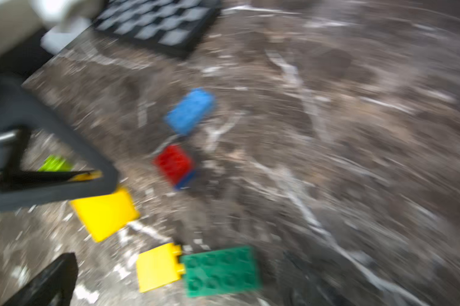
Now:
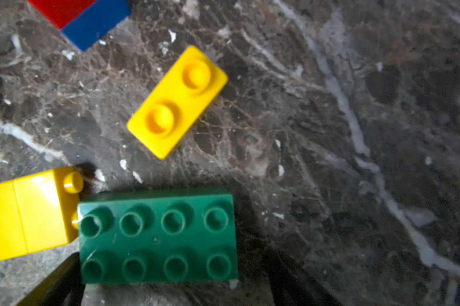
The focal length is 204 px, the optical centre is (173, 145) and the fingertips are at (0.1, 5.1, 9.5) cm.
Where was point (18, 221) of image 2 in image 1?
[155, 269]
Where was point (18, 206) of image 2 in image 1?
[155, 262]
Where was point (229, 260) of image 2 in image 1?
[251, 275]
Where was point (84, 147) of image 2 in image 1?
[179, 234]
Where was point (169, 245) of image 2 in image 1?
[225, 273]
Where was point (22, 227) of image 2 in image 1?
[156, 274]
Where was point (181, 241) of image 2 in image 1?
[230, 270]
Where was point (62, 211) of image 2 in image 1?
[173, 264]
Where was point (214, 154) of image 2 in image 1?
[240, 232]
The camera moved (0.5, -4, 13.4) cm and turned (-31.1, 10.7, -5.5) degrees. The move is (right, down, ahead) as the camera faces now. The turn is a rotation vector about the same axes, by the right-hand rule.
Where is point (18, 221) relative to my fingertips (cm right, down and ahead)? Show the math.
Match in image 1: (155, 269)
Lens distortion: small
Without the rotation = (155, 269) rotated by (31.1, -10.7, 5.5) degrees = (115, 144)
Parallax in x = 115 − 18 = 97 px
Pixels from centre = 115 − 173 = -58 px
Depth = (focal length × move right − pixels from centre × move ahead) ÷ parallax = (204 × 0.5 − (-58) × 13.4) ÷ 97 = (102 − (-777.2)) ÷ 97 = 879.2 ÷ 97 = 9.1 cm
Right of the camera ≈ -6.9 cm
Down from the camera ≈ 3.1 cm
Offset = (right, down, depth) − fingertips = (-6.9, 3.1, 9.1) − (0.1, 5.1, 9.5) = (-7.0, -2.0, -0.4) cm
Between the fingers? no
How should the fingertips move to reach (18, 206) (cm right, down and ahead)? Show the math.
Match in image 1: (155, 262)
Lens distortion: small
Without the rotation = (155, 262) rotated by (31.1, -10.7, 5.5) degrees = (115, 138)
Parallax in x = 115 − 18 = 97 px
Pixels from centre = 115 − 173 = -58 px
Depth = (focal length × move right − pixels from centre × move ahead) ÷ parallax = (204 × 0.5 − (-58) × 13.4) ÷ 97 = (102 − (-777.2)) ÷ 97 = 879.2 ÷ 97 = 9.1 cm
Right of the camera ≈ -6.9 cm
Down from the camera ≈ 2.5 cm
Offset = (right, down, depth) − fingertips = (-6.9, 2.5, 9.1) − (0.1, 5.1, 9.5) = (-7.0, -2.6, -0.4) cm
Between the fingers? no
